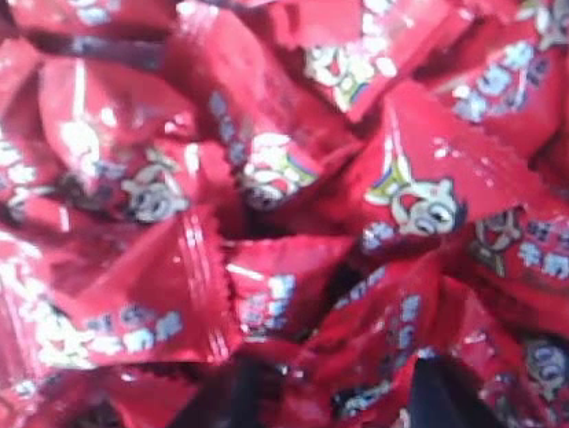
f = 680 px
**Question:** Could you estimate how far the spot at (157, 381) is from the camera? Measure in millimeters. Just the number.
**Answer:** 124

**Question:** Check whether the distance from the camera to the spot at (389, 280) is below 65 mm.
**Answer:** no

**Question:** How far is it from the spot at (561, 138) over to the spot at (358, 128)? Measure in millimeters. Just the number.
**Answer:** 32

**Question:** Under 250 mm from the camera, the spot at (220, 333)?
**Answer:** yes

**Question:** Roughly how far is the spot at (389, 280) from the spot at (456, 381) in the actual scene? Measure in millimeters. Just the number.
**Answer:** 19

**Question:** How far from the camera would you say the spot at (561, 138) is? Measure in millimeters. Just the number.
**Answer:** 103

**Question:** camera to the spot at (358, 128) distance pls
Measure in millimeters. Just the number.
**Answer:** 108

